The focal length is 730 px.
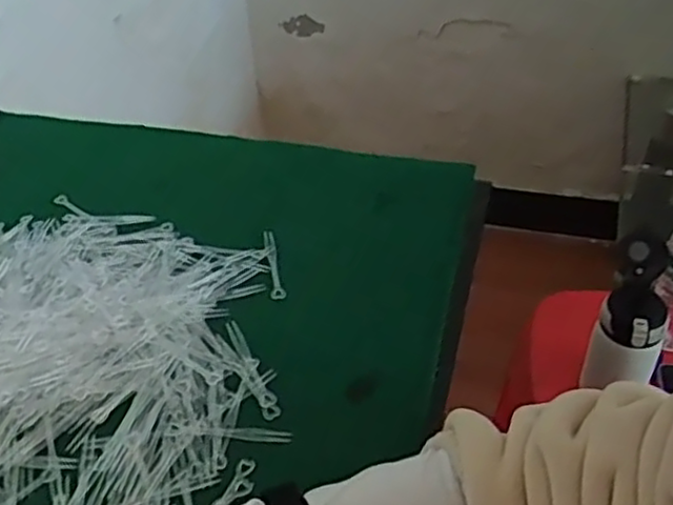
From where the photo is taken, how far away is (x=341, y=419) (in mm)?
532

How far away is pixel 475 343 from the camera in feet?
4.68

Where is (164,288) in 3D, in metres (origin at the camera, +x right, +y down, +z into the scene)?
(-0.142, 0.030, 0.607)

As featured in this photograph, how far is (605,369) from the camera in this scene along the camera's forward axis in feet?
2.71

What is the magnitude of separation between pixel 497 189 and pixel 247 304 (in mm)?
1221

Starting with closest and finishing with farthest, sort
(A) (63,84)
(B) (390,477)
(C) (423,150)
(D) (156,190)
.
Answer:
(B) (390,477) < (D) (156,190) < (A) (63,84) < (C) (423,150)

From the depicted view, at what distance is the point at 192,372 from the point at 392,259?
0.668ft

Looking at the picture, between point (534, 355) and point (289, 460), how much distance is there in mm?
527

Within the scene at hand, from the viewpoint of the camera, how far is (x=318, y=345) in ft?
1.89

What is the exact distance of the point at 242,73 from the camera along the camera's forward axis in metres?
1.68

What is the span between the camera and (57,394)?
1.726ft

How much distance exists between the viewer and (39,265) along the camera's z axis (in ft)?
2.05

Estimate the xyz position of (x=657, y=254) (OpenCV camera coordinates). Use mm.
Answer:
(365, 2, 830)

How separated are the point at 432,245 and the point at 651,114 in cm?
100.1

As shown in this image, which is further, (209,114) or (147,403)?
(209,114)

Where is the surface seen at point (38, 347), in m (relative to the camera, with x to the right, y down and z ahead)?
(-0.222, 0.071, 0.547)

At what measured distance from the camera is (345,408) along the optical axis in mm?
541

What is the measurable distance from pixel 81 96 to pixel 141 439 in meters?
1.04

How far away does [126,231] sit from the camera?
67.4cm

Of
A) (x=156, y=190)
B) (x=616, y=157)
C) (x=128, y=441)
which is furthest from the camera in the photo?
(x=616, y=157)

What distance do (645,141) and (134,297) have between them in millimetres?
1220

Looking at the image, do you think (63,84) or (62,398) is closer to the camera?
(62,398)

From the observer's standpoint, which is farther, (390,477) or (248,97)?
(248,97)
